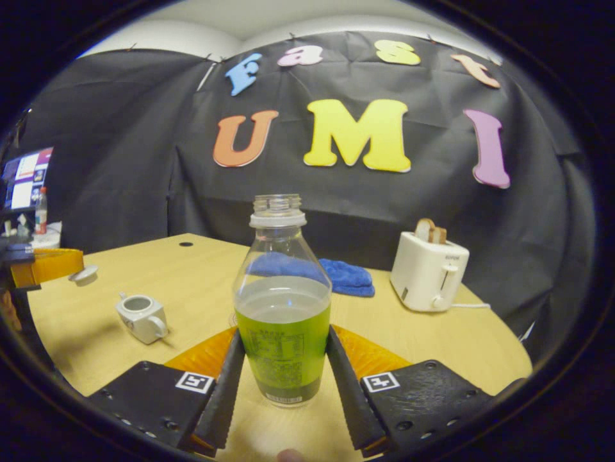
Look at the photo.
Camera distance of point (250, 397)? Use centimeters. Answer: 13.9 centimeters
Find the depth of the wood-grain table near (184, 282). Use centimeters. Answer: 38.3 centimeters
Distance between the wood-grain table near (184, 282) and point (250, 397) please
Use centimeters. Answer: 32.9 centimeters
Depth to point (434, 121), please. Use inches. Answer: 18.6 inches
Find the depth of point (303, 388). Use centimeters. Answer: 11.0 centimeters
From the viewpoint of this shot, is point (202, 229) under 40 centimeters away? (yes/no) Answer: no
